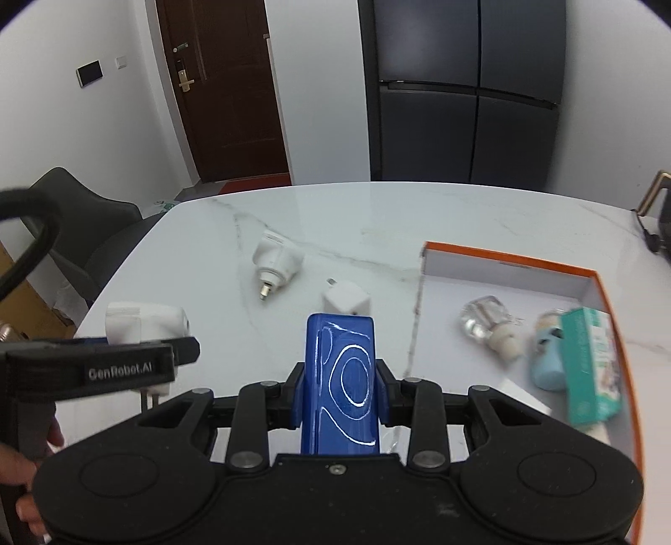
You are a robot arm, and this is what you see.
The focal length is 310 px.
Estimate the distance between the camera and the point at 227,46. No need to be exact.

~1.52 metres.

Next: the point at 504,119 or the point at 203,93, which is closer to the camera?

The point at 504,119.

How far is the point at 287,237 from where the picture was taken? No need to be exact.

~0.46 metres.

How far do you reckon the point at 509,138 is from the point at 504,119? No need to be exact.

~0.09 metres.

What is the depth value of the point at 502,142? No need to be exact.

~1.10 metres.

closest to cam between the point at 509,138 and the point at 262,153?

The point at 509,138.

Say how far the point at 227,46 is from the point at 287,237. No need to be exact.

~2.02 metres.

